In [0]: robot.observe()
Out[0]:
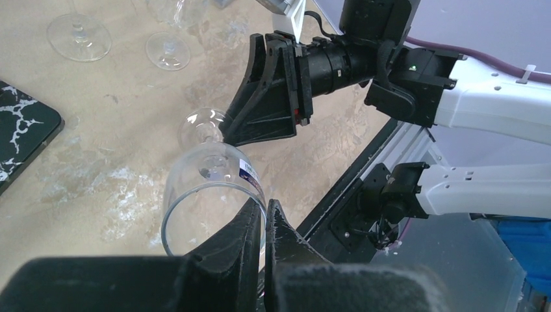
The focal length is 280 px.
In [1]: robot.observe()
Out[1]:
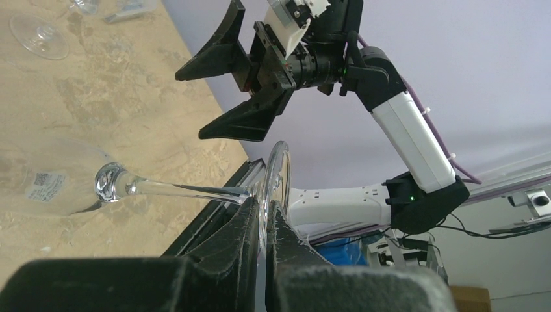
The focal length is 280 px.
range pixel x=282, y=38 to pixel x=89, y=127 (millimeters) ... 316
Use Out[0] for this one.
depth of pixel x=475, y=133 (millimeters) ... 636
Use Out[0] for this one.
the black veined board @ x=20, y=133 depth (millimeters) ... 321
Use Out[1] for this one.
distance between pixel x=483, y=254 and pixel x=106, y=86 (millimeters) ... 2700
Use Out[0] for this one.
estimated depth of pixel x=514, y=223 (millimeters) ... 699
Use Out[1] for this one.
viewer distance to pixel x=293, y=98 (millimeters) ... 757
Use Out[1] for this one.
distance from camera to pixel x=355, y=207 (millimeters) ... 494
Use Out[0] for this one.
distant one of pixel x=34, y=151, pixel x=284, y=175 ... pixel x=284, y=175
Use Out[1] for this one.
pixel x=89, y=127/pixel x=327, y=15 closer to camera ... pixel x=327, y=15
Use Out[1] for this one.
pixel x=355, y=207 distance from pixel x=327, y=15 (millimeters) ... 314
